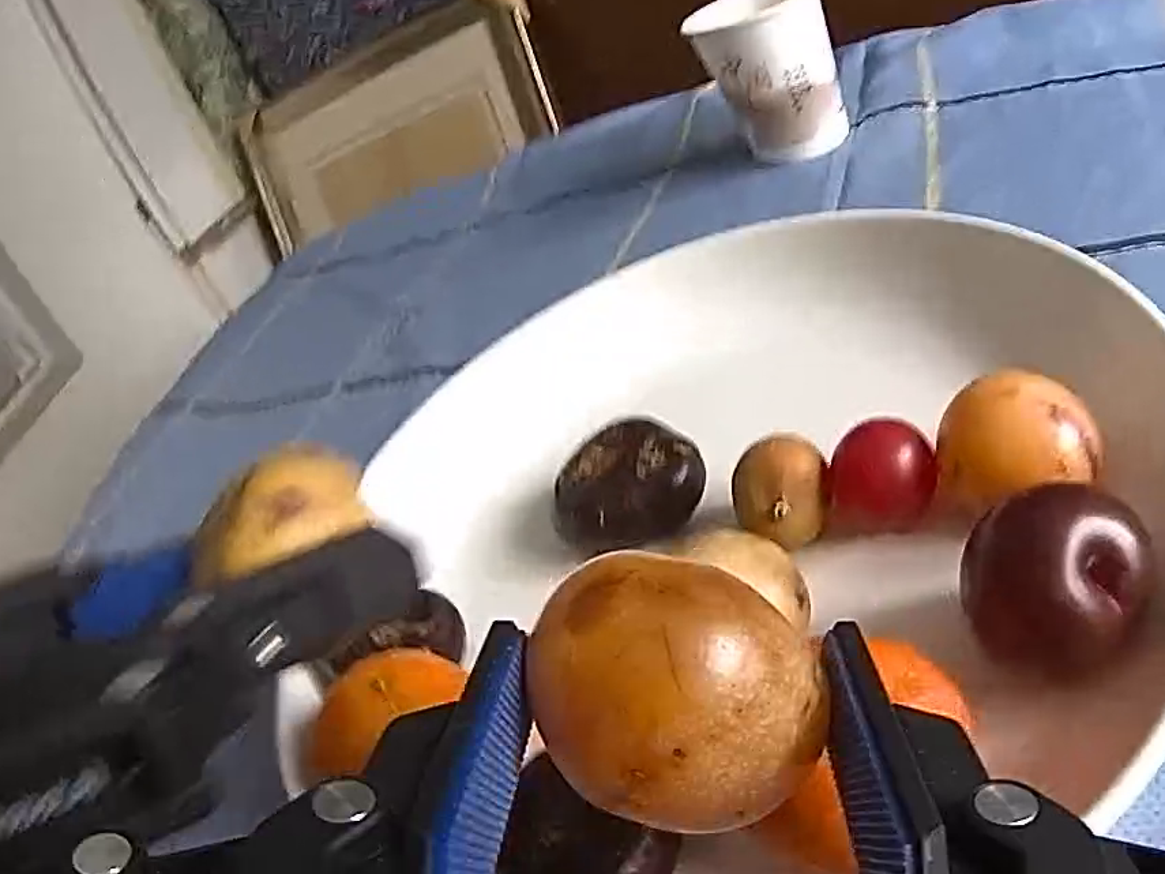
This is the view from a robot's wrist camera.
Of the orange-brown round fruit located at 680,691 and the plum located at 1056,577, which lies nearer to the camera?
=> The orange-brown round fruit
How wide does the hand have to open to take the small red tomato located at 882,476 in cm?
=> 2.7 centimeters
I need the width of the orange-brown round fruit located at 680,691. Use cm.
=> 3.9 centimeters
